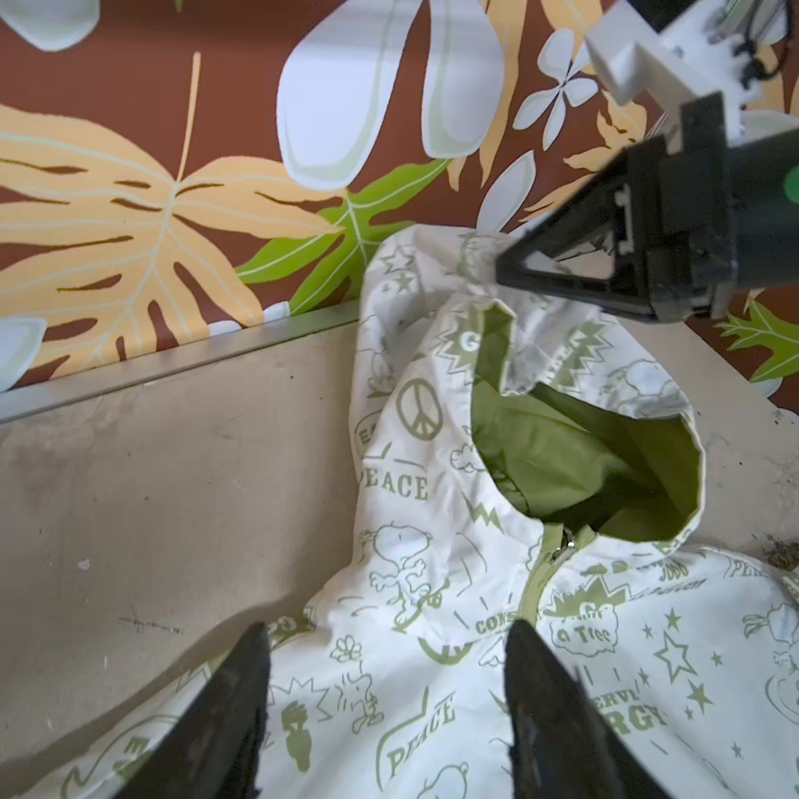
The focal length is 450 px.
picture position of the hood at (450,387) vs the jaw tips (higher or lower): higher
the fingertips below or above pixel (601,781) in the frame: above
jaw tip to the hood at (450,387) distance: 148 millimeters
